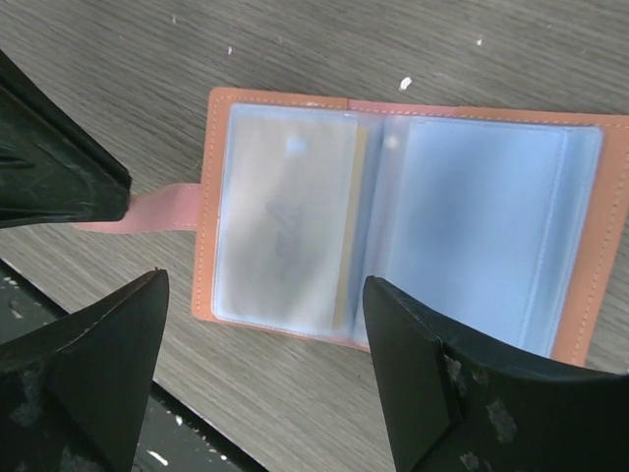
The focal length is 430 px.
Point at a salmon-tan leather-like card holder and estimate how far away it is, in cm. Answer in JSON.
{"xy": [456, 201], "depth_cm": 16.3}
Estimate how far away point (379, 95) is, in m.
0.173
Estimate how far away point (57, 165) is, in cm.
13.6
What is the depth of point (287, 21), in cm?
18.3
